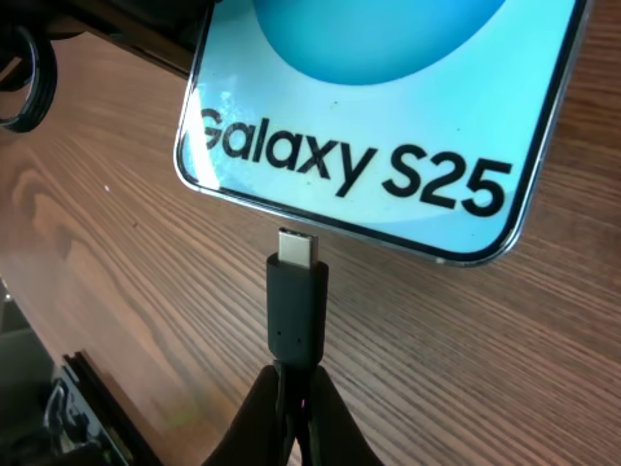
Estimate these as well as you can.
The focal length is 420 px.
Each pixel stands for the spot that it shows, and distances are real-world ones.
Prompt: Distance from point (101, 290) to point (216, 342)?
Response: Around 19.1 centimeters

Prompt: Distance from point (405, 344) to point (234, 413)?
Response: Around 15.6 centimeters

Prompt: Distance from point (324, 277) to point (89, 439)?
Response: Around 42.7 centimeters

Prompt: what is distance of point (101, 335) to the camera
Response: Around 43.9 centimeters

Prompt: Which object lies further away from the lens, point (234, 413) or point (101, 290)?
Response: Point (101, 290)

